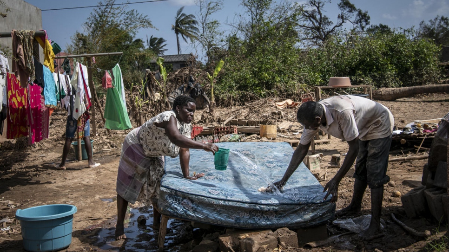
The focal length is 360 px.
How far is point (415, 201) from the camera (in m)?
3.410
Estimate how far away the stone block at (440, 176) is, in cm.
319.1
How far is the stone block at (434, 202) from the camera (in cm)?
313.7
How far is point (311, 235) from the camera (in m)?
3.322
